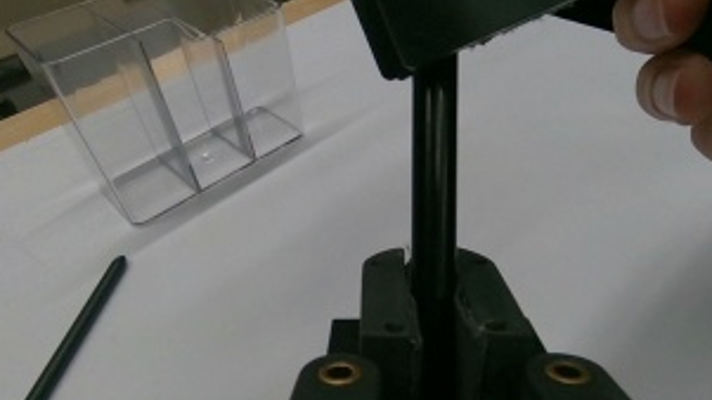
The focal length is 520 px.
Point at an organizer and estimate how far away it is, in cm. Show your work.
Pixel: (159, 57)
Edges: (74, 127), (281, 14)
Size in pixels = √((281 − 74)² + (127 − 14)²) = 236 px
True size ≈ 12.7 cm
Depth = focal length × true size ÷ size in pixels = 520 × 12.7 ÷ 236 = 28.0 cm
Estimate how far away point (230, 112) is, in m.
0.300
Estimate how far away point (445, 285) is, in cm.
8.1
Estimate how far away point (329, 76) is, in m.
0.406
